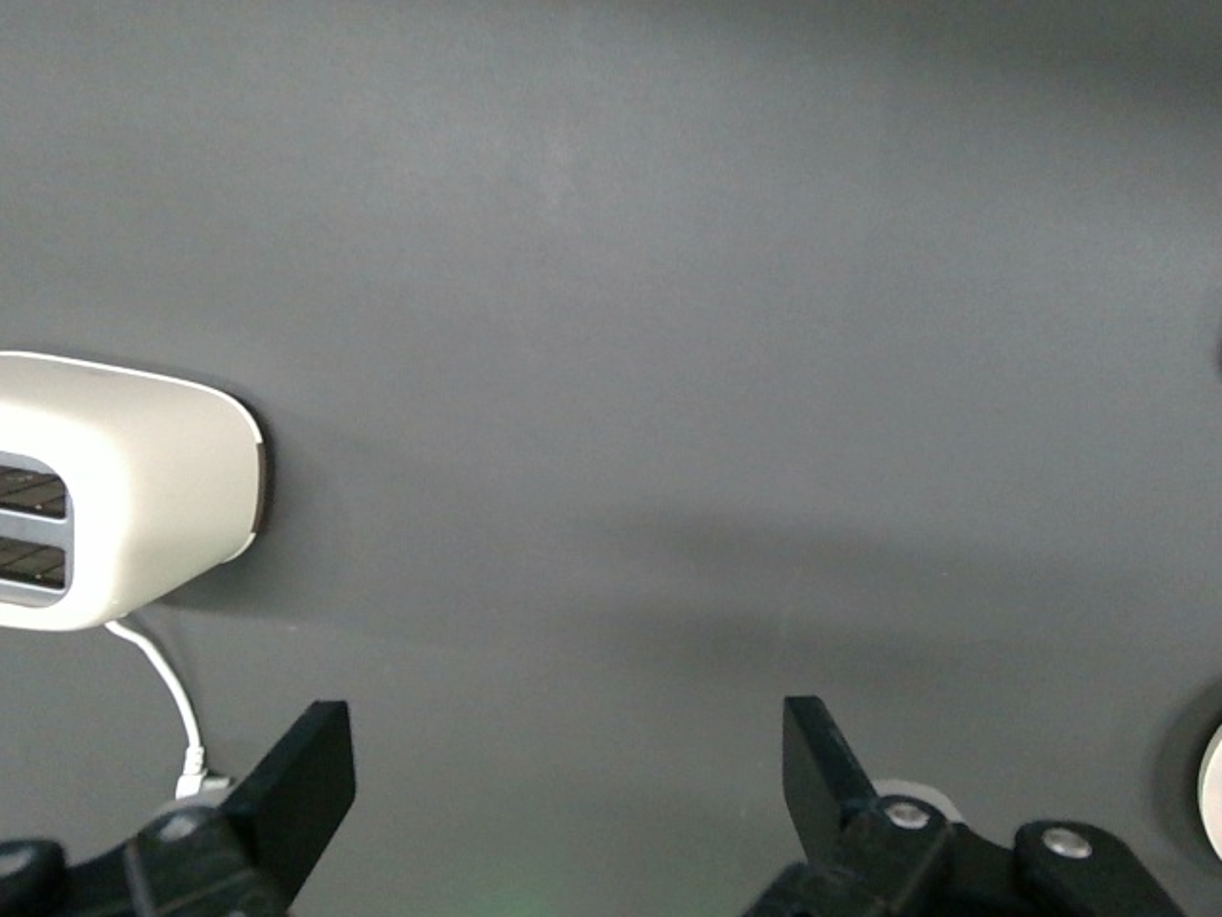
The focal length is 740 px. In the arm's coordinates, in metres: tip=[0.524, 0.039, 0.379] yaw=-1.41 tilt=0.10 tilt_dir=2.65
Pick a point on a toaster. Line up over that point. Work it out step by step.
Toaster: at (121, 488)
Going straight down, the gripper lands at: (635, 463)
Error right in the picture ~ -0.276 m
Error up in the picture ~ 0.014 m (measured in the arm's xy plane; from this camera angle, the point appears below the landing spot)
Picture right, in the arm's axes = (cos(yaw), sin(yaw)) = (cos(-1.41), sin(-1.41)) = (0.160, -0.987)
Picture up, in the arm's axes = (-sin(yaw), cos(yaw)) = (0.987, 0.160)
Move = error right * picture right + error up * picture up = -0.276 * (0.160, -0.987) + 0.014 * (0.987, 0.160) = (-0.030, 0.275) m
Target = tip + move = (0.524, 0.039) + (-0.030, 0.275) = (0.494, 0.314) m
Distance to move = sqrt((-0.030)**2 + 0.275**2) = 0.277 m
Lined up already (within 0.02 m)? 0.277 >= 0.02, so no
